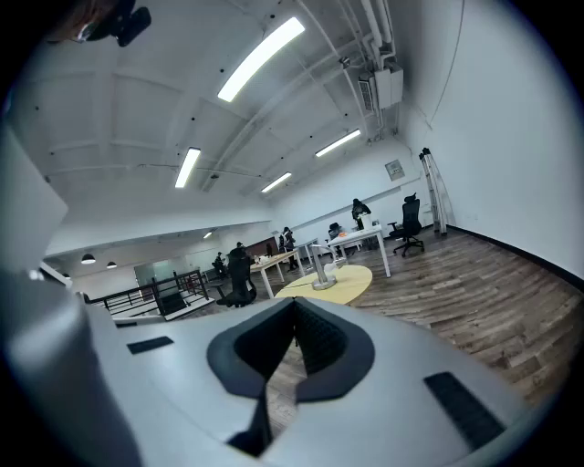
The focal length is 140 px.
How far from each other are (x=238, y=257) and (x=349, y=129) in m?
4.182

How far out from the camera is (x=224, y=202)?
4.655m

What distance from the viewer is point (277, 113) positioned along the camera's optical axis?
7.173ft

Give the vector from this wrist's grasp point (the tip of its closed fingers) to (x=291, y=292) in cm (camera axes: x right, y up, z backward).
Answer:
(-0.3, -35.0, -73.2)

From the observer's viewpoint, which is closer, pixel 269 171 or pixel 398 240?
pixel 398 240

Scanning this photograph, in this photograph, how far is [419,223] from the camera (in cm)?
217.7

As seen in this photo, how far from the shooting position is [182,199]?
345.6 cm

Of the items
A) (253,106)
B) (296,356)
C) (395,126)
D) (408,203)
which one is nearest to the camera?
(296,356)

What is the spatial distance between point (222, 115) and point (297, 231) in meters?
4.647

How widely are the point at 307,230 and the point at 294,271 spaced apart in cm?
186.8

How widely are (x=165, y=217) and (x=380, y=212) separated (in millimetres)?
6368

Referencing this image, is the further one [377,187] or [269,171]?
[269,171]

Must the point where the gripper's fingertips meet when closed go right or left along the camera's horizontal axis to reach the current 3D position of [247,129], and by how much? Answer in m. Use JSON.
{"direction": "left", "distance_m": 1.002}

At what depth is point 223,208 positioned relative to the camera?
4555mm

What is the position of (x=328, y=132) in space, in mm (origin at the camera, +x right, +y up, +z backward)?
(957, 2665, -3263)

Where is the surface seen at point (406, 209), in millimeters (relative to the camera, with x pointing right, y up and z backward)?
(2508, 451, -2527)

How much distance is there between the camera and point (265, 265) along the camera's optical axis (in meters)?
2.338

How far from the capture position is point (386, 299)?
1357mm

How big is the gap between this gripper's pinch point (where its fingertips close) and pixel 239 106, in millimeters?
3208

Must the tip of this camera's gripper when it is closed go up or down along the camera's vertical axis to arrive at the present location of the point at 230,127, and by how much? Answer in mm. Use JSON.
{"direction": "up", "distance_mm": 2277}

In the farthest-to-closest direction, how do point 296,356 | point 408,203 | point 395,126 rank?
1. point 395,126
2. point 408,203
3. point 296,356

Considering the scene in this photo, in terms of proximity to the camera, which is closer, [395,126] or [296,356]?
[296,356]

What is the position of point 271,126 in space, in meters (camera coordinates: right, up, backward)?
(-0.492, 2.349, -2.677)

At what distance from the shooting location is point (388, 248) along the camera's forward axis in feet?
9.995

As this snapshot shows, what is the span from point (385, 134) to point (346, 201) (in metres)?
2.540

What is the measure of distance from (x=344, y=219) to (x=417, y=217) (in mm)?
2516

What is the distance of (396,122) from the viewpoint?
2.756 meters
